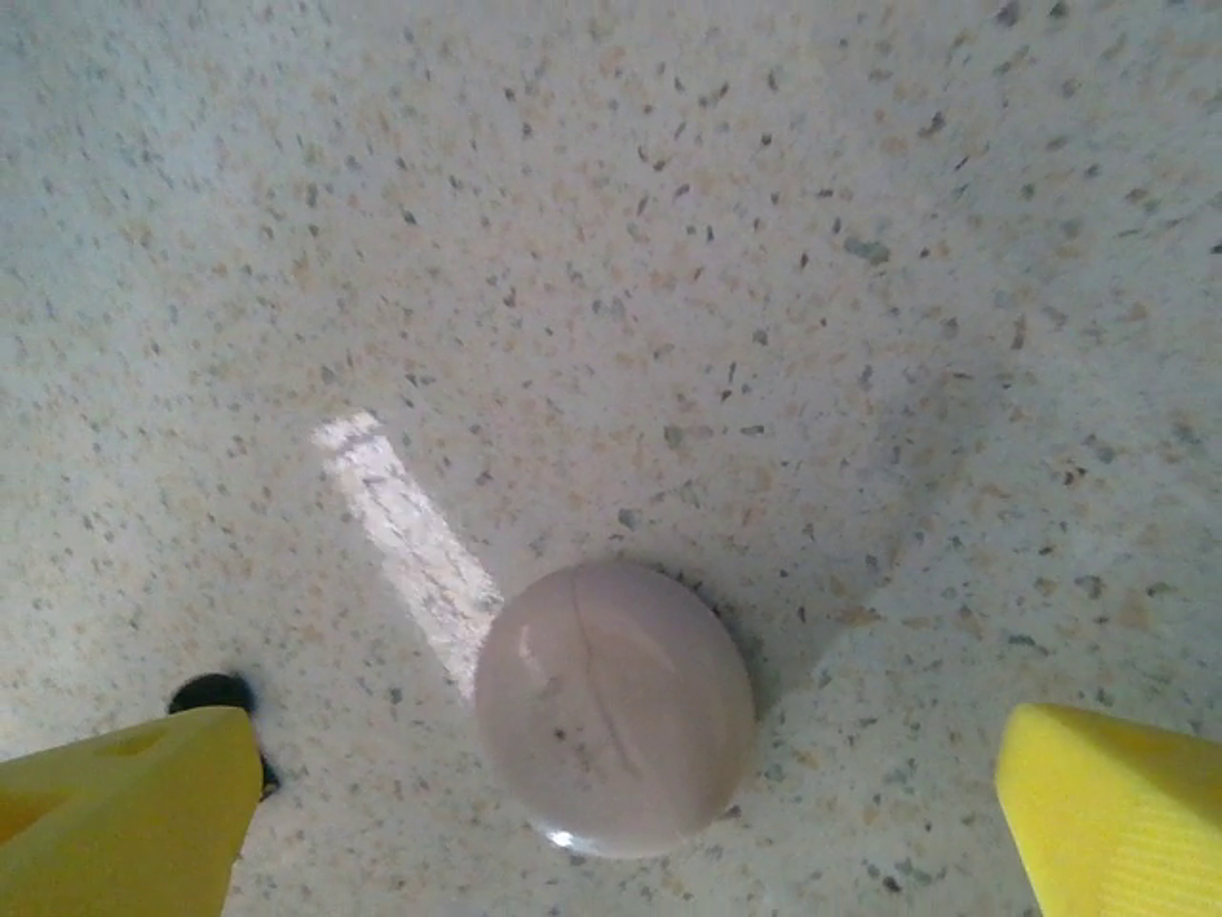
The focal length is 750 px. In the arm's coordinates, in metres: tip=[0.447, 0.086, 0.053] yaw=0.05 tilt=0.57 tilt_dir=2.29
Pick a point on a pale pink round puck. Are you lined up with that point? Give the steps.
Pale pink round puck: pixel (613, 688)
Going straight down, the gripper lands at: (679, 690)
Gap right in the picture ≈ -0.010 m
Gap up in the picture ≈ 0.000 m
Picture right, in the arm's axes = (cos(yaw), sin(yaw)) = (cos(0.05), sin(0.05)) = (0.999, 0.050)
Picture up, in the arm's axes = (-sin(yaw), cos(yaw)) = (-0.050, 0.999)
Move = gap right * picture right + gap up * picture up = -0.010 * (0.999, 0.050) + 0.000 * (-0.050, 0.999) = (-0.010, -0.001) m
Goal = tip + move = (0.447, 0.086) + (-0.010, -0.001) = (0.437, 0.085) m
Length of the move = sqrt((-0.010)^2 + (-0.001)^2) = 0.010 m
Lined up (within 0.02 m)? 0.010 < 0.02, so yes
